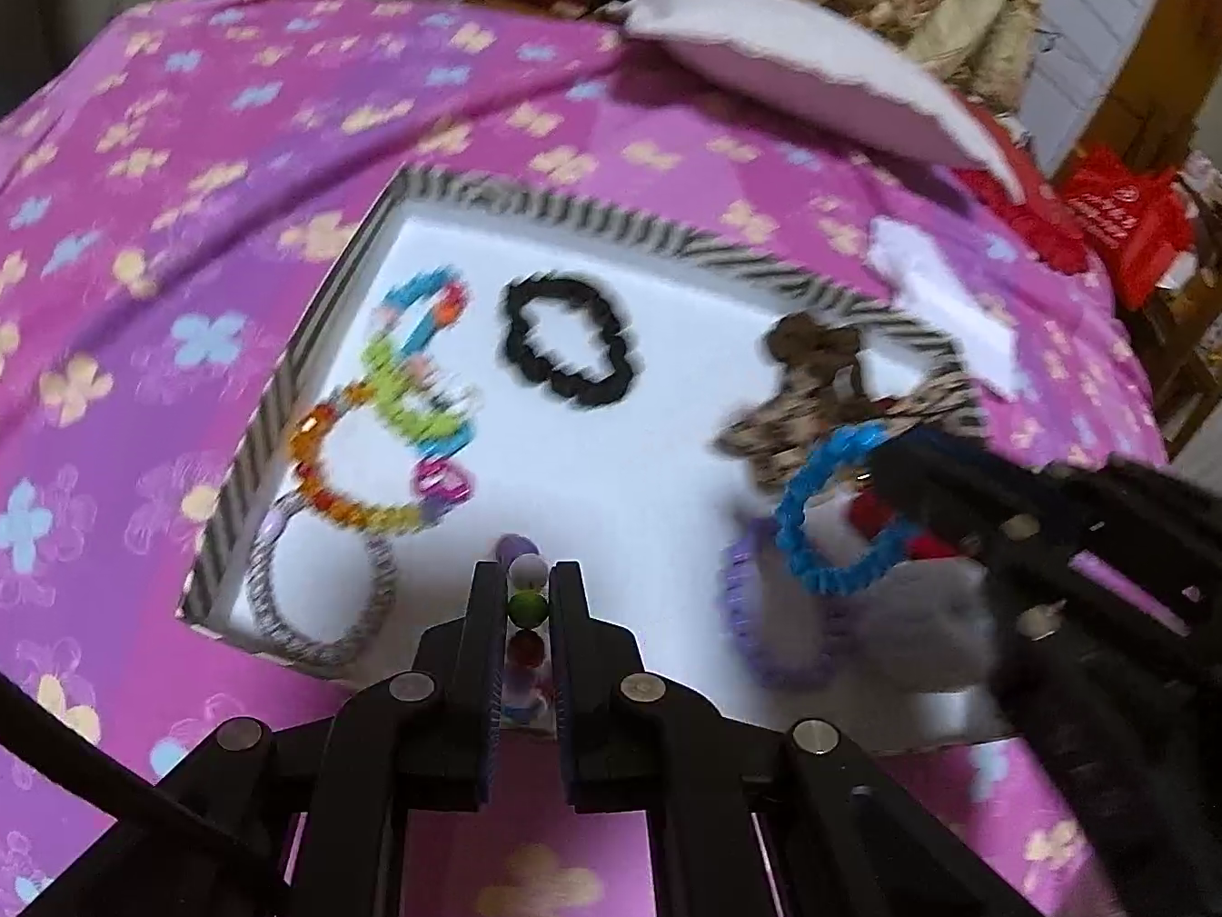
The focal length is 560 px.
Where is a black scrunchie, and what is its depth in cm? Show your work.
Pixel: (587, 393)
Endpoints: (504, 341), (627, 341)
Apparent size = 627 − 504 = 123 px
Actual size ≈ 5.6 cm
Depth = focal length × actual size ÷ apparent size = 560 × 5.6 ÷ 123 = 25.5 cm
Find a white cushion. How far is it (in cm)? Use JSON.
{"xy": [774, 49], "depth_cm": 32.6}
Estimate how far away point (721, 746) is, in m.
0.063
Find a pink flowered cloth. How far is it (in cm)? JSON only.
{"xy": [57, 348], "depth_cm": 19.9}
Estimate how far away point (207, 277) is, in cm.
24.4
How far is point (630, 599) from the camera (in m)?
0.198
